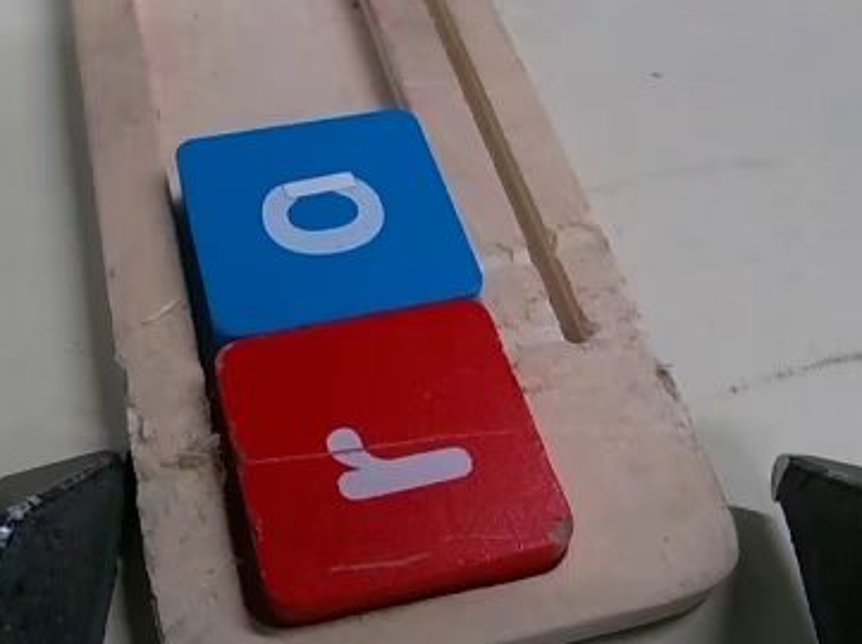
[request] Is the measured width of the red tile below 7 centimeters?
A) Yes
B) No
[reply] A) Yes
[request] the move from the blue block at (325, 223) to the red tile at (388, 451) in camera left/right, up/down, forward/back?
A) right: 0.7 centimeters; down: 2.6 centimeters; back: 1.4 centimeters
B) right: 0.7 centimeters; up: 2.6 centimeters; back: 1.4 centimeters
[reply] A) right: 0.7 centimeters; down: 2.6 centimeters; back: 1.4 centimeters
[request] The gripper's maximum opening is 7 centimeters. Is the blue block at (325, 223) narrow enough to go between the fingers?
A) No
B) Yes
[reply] B) Yes
